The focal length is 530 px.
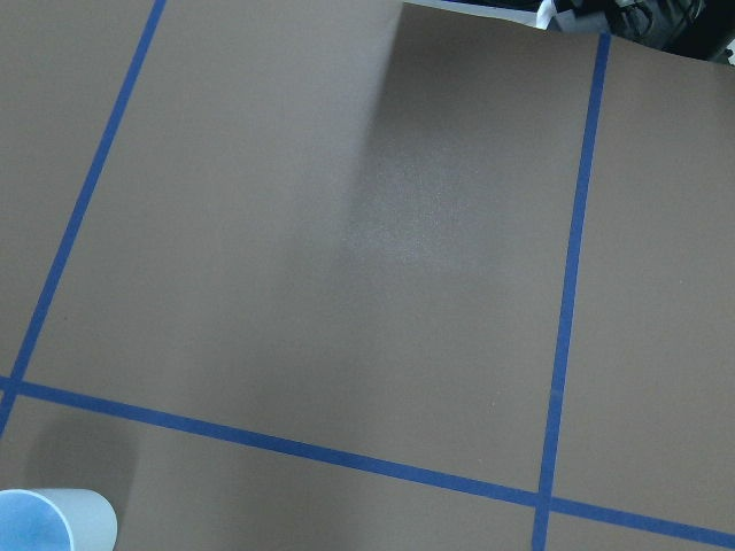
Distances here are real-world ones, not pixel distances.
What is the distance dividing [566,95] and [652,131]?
0.264 feet

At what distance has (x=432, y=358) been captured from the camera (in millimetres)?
409

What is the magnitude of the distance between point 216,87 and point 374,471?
13.62 inches

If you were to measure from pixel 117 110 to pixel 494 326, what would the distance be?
1.203ft

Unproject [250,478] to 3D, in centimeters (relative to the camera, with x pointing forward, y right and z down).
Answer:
(38.4, -8.5, 14.8)

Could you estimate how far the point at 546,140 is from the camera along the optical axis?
458 millimetres

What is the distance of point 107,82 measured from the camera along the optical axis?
46.4cm

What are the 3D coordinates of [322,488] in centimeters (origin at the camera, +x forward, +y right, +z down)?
(38.3, -3.3, 15.6)

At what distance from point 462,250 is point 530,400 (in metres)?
0.127

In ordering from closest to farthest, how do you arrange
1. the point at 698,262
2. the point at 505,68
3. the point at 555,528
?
the point at 555,528, the point at 698,262, the point at 505,68

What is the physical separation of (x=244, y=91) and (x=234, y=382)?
0.251 meters

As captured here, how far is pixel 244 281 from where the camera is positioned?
0.421 meters

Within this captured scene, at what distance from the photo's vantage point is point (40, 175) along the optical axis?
1.443 ft

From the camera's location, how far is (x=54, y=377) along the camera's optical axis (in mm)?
399

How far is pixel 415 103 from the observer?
46.5 centimetres

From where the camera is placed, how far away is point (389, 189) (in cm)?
44.3

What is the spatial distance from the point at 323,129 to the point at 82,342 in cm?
25.8

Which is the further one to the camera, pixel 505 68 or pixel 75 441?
pixel 505 68

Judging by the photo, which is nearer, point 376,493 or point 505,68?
point 376,493

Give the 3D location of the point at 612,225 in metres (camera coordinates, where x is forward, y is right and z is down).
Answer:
(0.439, 0.203, -0.040)

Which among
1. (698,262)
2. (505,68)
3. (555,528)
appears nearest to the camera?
(555,528)

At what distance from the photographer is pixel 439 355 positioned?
0.409 m
